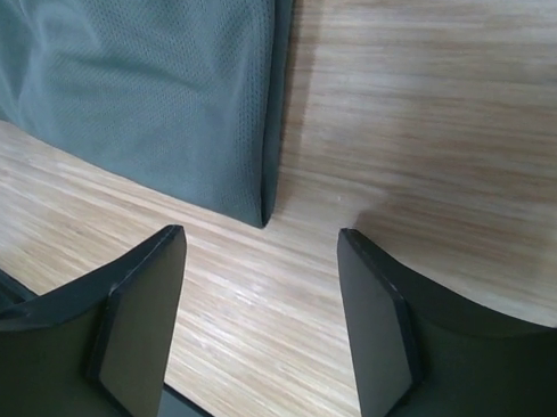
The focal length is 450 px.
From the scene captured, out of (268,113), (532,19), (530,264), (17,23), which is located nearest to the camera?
(532,19)

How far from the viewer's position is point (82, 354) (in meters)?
0.070

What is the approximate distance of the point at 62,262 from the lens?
0.315m

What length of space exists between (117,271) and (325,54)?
84 mm

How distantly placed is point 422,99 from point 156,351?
0.096 m

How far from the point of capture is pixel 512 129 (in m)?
0.109

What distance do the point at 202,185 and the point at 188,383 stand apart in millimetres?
149

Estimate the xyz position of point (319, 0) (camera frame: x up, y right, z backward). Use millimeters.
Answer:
(60, 12, -125)

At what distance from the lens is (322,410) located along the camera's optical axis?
0.198 m

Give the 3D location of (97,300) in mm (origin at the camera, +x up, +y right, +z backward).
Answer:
(-17, -34, -82)

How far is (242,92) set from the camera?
0.142m

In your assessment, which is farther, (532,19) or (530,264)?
(530,264)

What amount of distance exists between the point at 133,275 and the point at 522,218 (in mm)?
97

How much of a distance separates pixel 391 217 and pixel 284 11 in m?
0.070

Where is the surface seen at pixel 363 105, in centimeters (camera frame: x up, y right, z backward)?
(3.0, 2.5, -13.0)

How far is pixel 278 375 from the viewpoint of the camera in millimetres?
208

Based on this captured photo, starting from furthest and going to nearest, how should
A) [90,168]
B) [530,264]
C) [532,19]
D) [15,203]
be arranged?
1. [15,203]
2. [90,168]
3. [530,264]
4. [532,19]

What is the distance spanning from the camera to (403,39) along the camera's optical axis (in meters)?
0.116

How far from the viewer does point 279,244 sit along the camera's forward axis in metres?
0.174

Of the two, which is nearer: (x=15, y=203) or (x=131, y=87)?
(x=131, y=87)

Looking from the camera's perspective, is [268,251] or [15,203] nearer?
[268,251]

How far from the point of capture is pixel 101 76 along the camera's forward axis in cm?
17.3

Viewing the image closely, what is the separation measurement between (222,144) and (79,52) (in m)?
0.071
